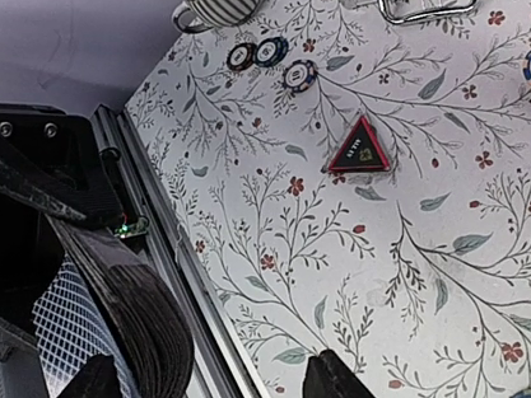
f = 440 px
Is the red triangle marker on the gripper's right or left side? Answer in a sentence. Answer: To bring the tool in line with the red triangle marker, nudge it right.
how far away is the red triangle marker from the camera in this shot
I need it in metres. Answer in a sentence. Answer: The red triangle marker has a depth from the camera of 0.367 metres.
